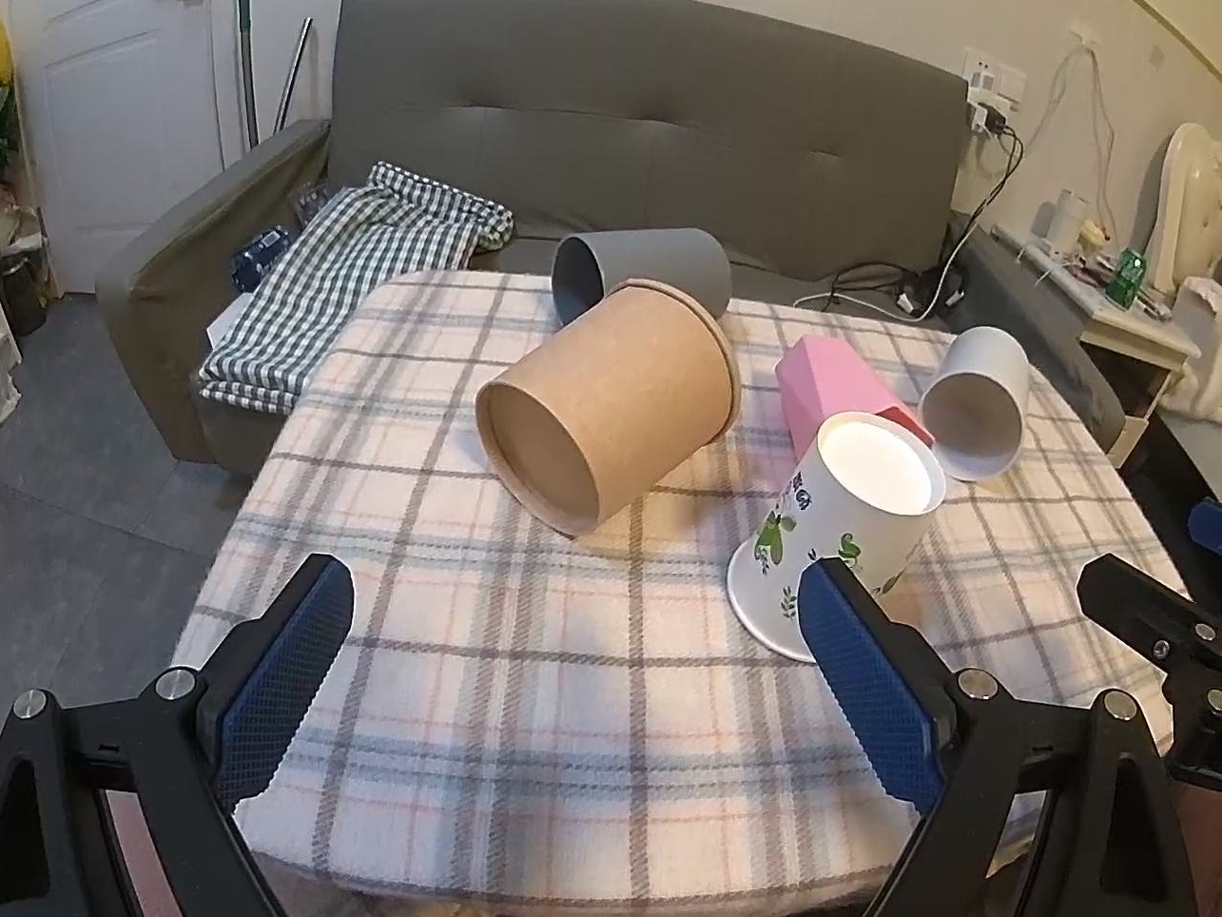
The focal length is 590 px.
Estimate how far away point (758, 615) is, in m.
0.211
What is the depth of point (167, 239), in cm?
61.3
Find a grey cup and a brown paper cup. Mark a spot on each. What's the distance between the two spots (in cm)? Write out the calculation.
Grey cup: at (630, 262), depth ≈ 32.9 cm
Brown paper cup: at (582, 424), depth ≈ 20.6 cm
Gap in the image plane ≈ 9.2 cm
Depth gap = 32.9 - 20.6 = 12.3 cm
Distance = √(gap in the image plane² + depth gap²) = √(9.2² + 12.3²) = 15.4 cm
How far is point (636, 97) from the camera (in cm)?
86.2
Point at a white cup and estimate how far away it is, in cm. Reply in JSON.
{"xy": [862, 497], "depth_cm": 16.8}
